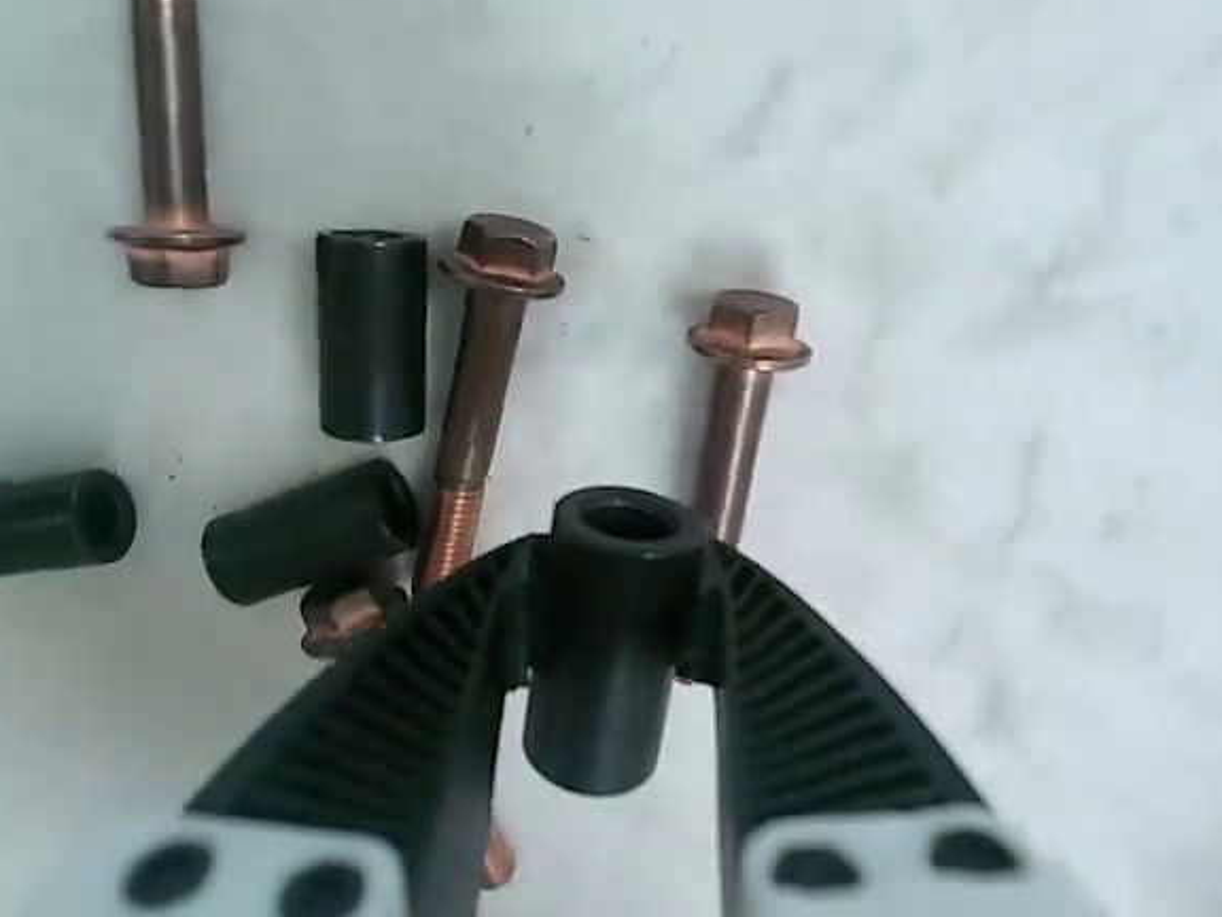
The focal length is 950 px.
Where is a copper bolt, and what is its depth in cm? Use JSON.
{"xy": [747, 332], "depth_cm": 14.4}
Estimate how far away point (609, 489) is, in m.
0.130
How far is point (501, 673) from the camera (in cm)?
11.3
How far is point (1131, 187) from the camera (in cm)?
14.9
